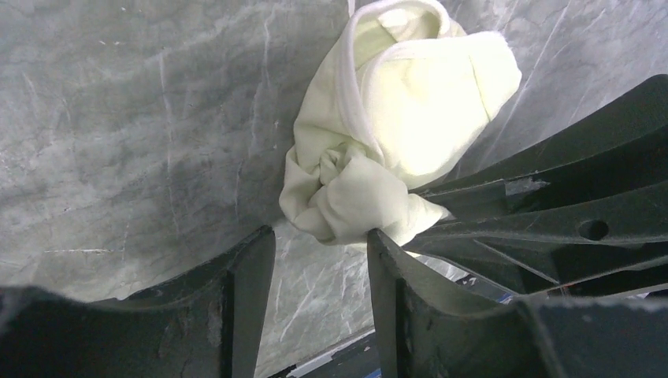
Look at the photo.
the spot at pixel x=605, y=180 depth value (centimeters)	14.6
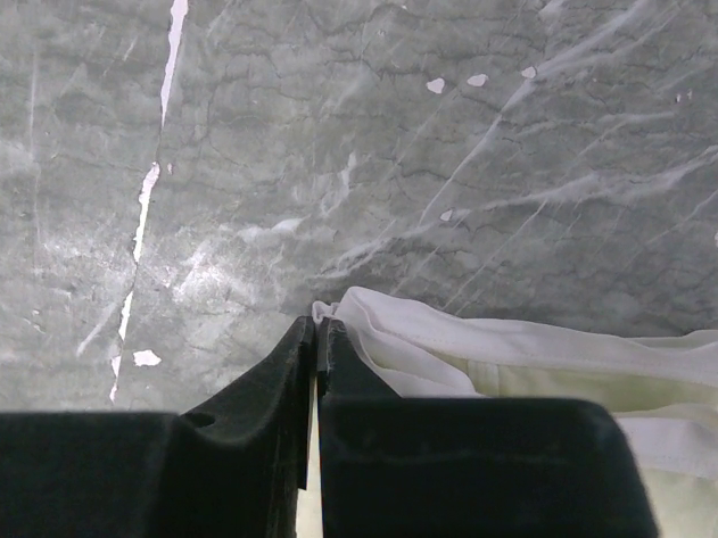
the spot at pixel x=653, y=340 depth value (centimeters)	15.5
